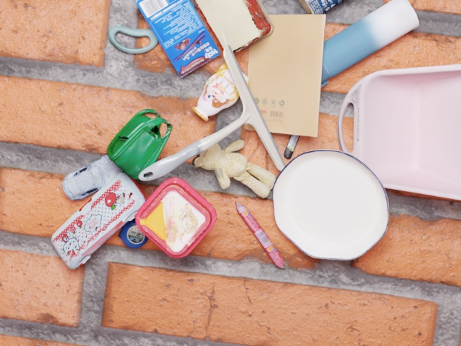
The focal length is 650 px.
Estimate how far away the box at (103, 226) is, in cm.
119.0
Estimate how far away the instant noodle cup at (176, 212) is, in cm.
116.3
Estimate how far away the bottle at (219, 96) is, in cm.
116.7
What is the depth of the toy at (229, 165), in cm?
118.6
